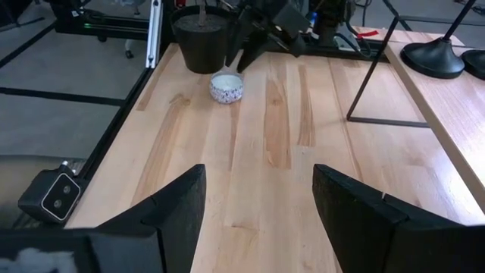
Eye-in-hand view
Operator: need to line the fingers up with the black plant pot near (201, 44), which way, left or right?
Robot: left
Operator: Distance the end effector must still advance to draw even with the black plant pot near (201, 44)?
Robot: 38.1 centimetres
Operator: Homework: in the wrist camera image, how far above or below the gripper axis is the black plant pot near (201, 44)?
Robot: 5.4 centimetres up
